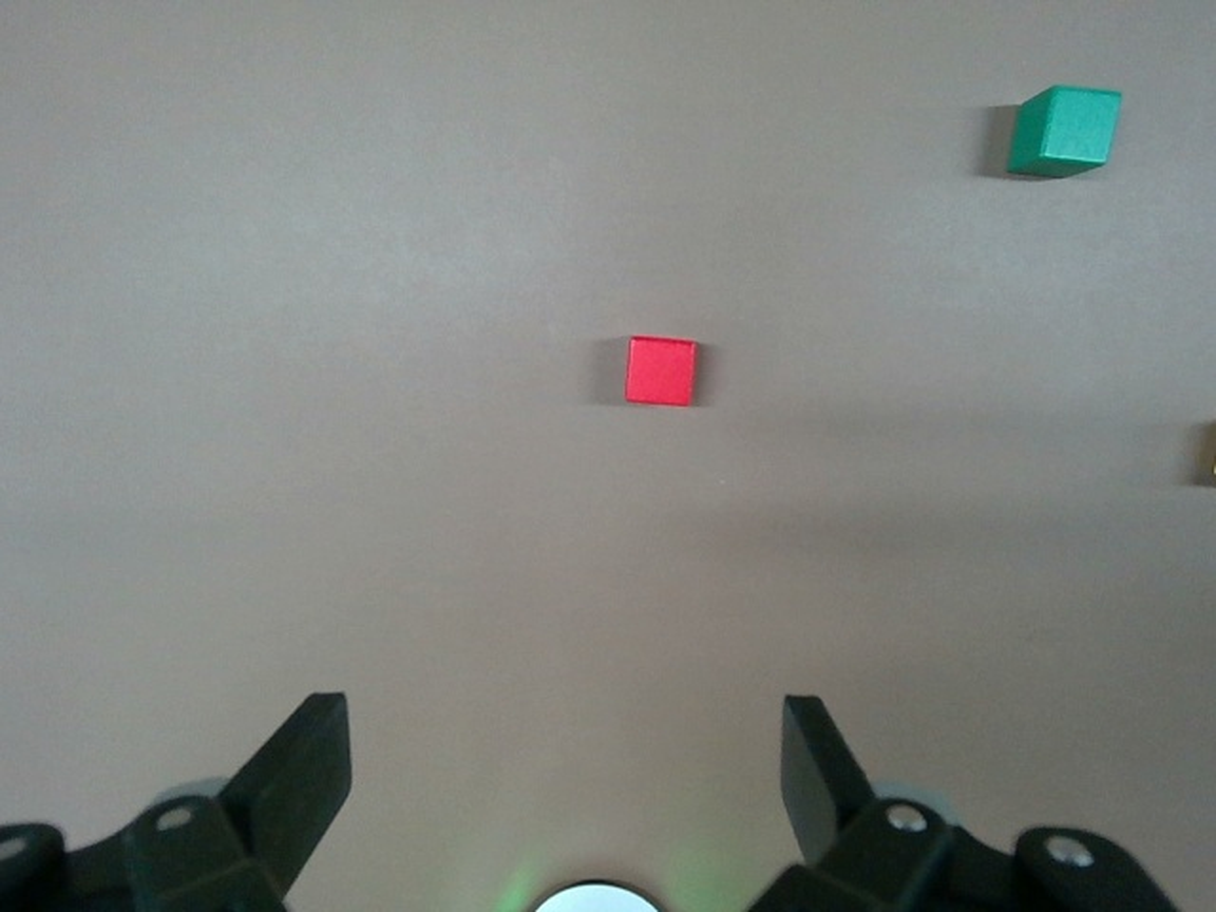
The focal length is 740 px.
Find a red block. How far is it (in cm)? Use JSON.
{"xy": [660, 371], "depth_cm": 56.6}
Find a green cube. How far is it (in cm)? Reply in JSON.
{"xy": [1066, 124], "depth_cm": 52.4}
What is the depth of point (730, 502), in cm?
63.5
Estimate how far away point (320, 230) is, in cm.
60.4
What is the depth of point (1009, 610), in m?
0.643
